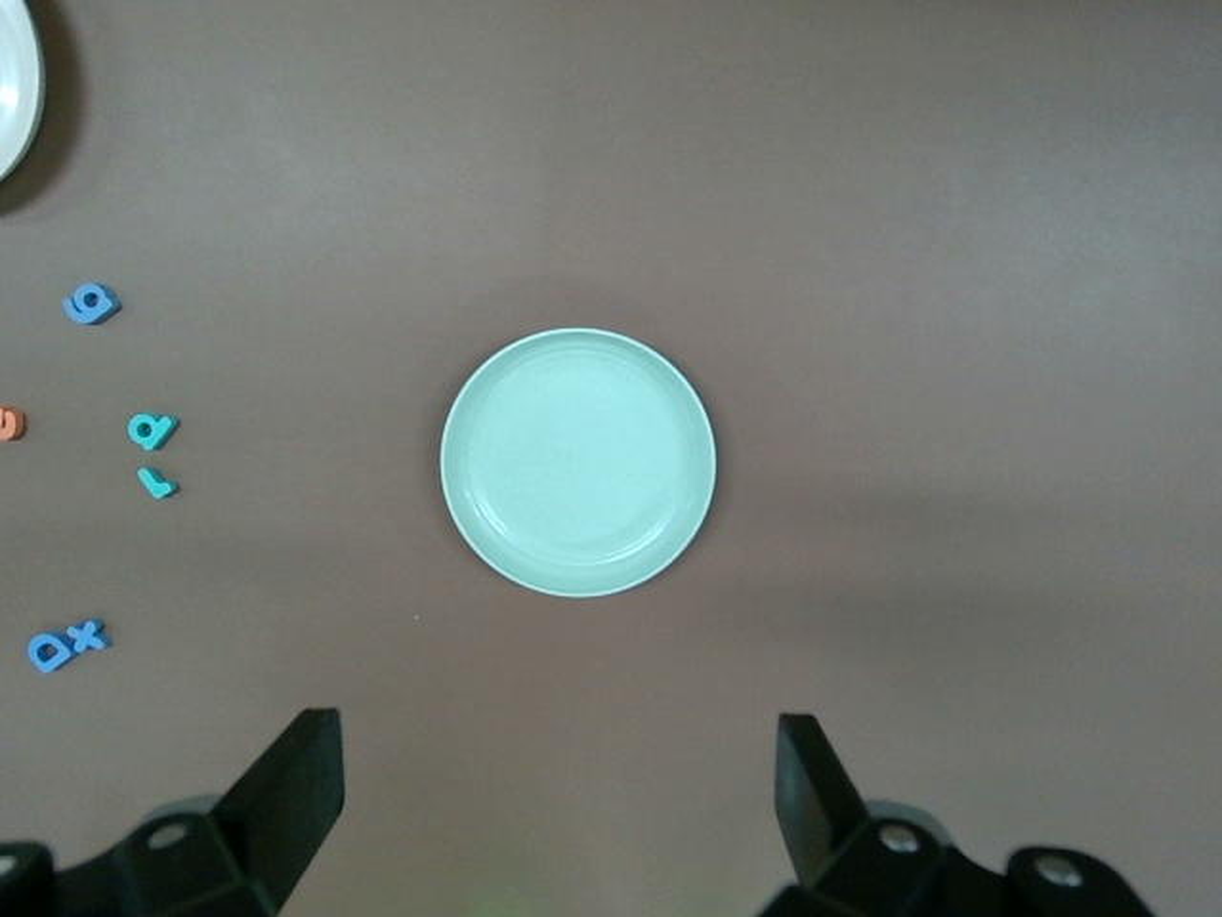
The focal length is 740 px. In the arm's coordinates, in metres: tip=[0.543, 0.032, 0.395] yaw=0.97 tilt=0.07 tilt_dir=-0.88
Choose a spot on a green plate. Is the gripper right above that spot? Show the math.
Green plate: at (579, 463)
Where the gripper would land: (606, 445)
Offset right in the picture ≈ -0.020 m
Offset up in the picture ≈ -0.013 m
Picture right, in the arm's axes = (cos(yaw), sin(yaw)) = (cos(0.97), sin(0.97)) = (0.565, 0.825)
Picture up, in the arm's axes = (-sin(yaw), cos(yaw)) = (-0.825, 0.565)
Move = offset right × picture right + offset up × picture up = -0.020 × (0.565, 0.825) + (-0.013) × (-0.825, 0.565) = (-0.001, -0.024) m
New position = tip + move = (0.543, 0.032) + (-0.001, -0.024) = (0.542, 0.008) m
Length of the move = √((-0.001)² + (-0.024)²) = 0.024 m
Lined up (within 0.02 m)? 0.024 ≥ 0.02, so no
